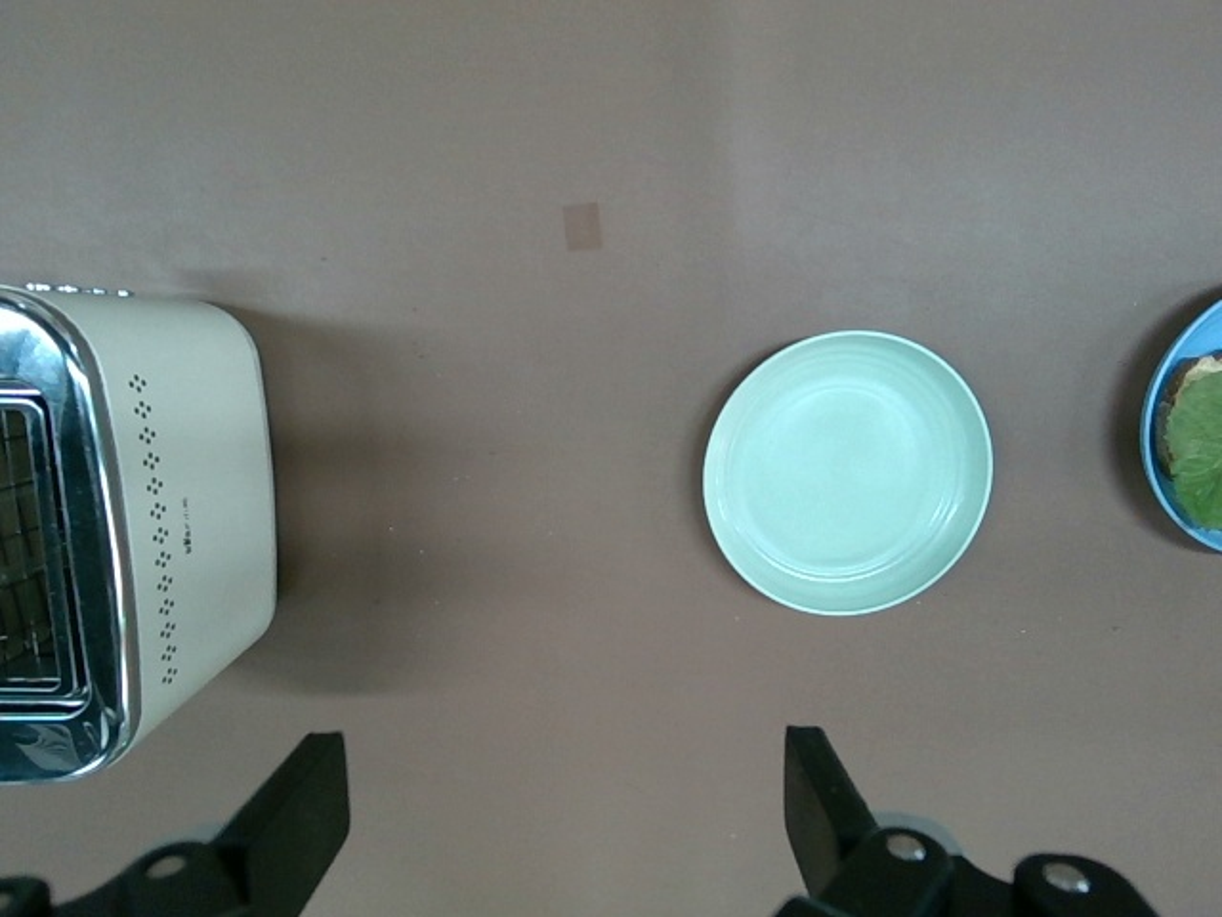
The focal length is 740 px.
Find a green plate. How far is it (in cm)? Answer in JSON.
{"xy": [850, 453], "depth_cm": 51.7}
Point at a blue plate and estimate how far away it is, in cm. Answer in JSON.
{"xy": [1190, 344], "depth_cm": 49.9}
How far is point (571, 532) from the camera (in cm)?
53.4
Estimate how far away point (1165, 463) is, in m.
0.508
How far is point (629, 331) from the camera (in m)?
0.508
